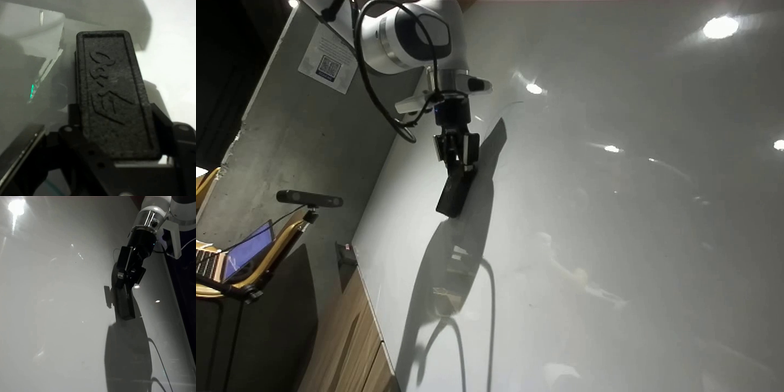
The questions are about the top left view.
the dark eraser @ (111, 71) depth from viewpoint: 6.4 inches.
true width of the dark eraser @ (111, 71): 1.9 inches.
